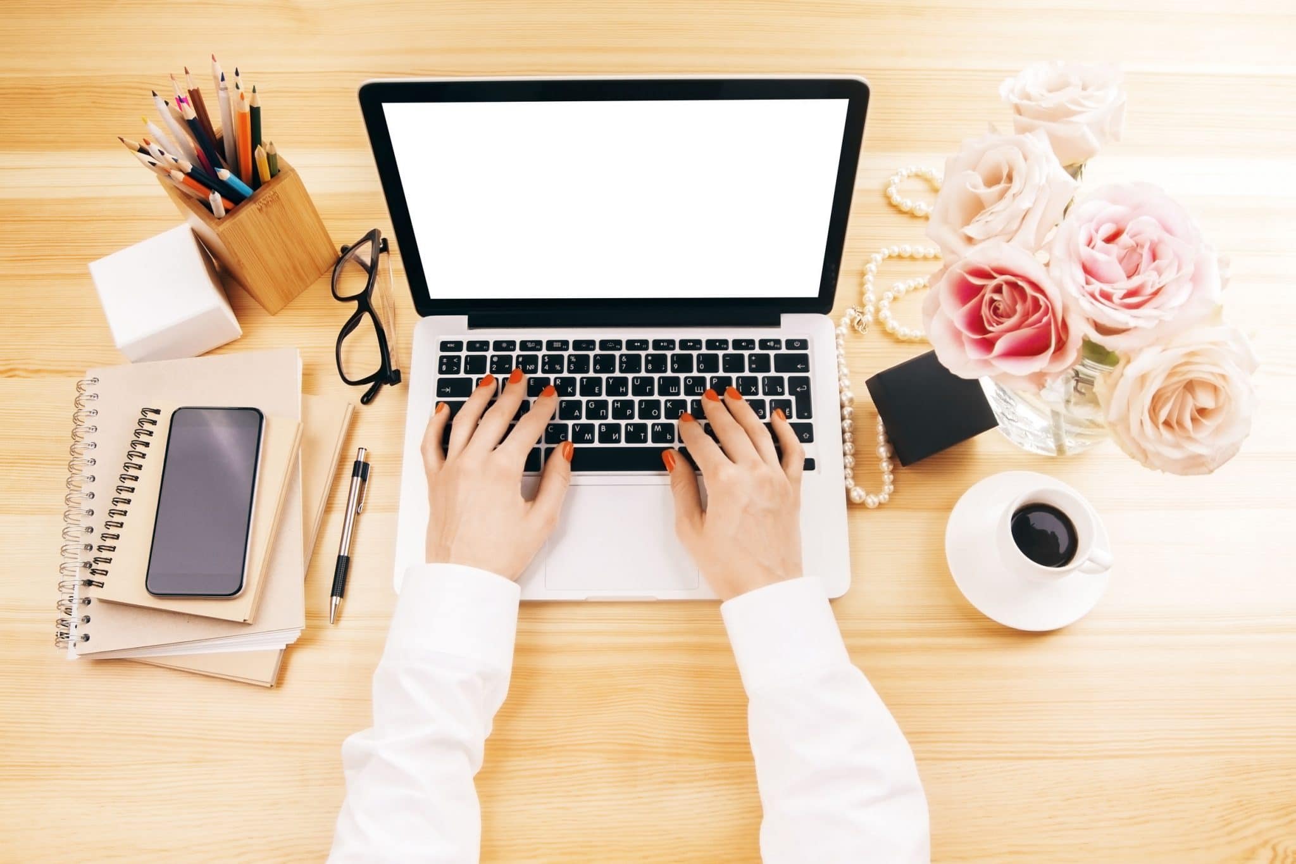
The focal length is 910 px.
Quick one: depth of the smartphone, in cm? 62.6
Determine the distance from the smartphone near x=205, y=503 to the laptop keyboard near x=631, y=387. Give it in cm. 30.7
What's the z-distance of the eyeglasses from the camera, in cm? 70.9
